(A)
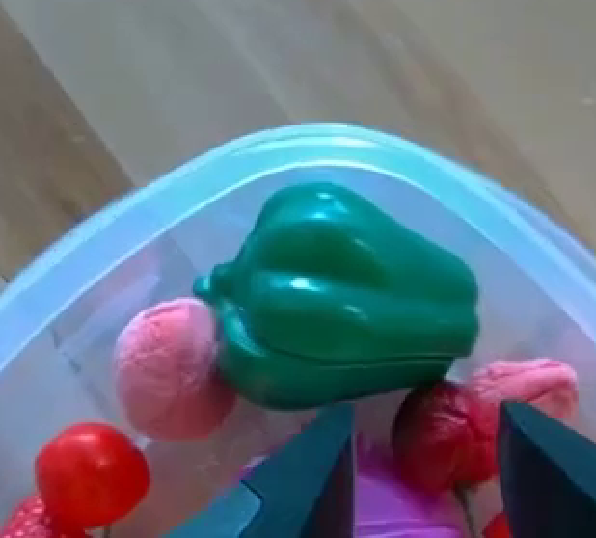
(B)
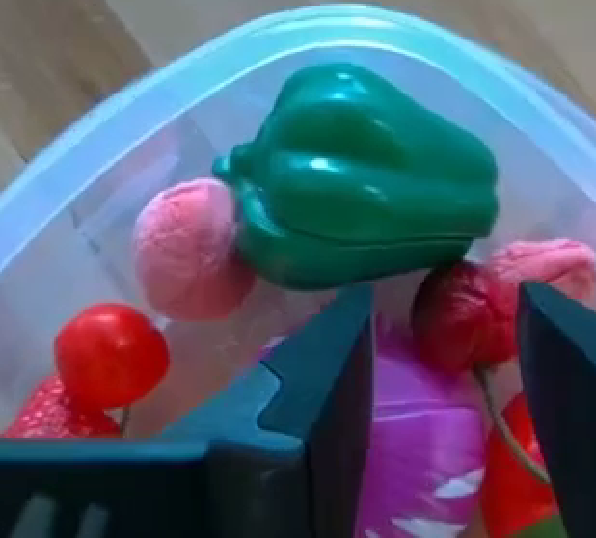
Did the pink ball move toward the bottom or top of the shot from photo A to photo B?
top
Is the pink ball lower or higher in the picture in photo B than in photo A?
higher
